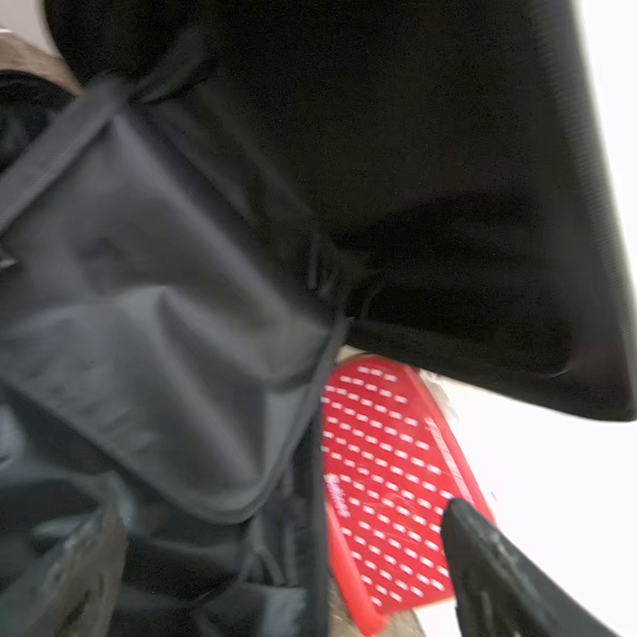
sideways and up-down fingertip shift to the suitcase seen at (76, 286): Left by 13.0 cm, up by 0.4 cm
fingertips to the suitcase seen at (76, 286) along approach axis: 14.4 cm
